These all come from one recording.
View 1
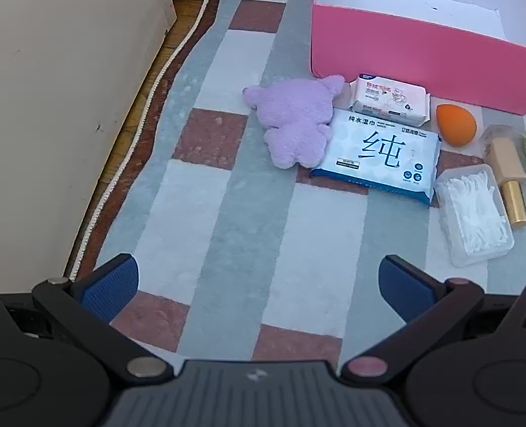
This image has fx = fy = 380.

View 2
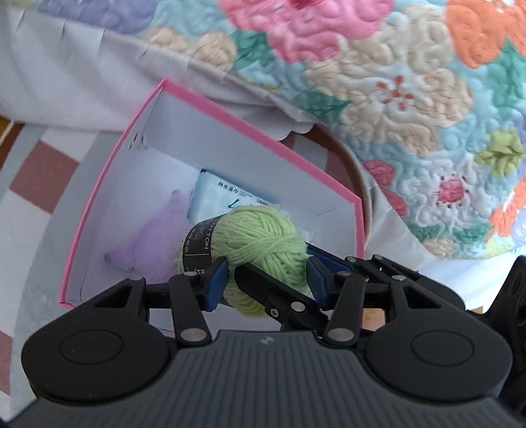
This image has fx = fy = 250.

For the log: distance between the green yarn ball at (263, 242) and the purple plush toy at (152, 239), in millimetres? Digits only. 130
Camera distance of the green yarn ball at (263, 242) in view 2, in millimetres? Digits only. 146
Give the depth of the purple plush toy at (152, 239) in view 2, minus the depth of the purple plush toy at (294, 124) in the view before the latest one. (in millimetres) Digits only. -128
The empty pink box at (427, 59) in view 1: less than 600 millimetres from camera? Yep
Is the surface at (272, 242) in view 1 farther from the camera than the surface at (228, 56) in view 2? Yep
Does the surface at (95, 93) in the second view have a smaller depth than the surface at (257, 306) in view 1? Yep
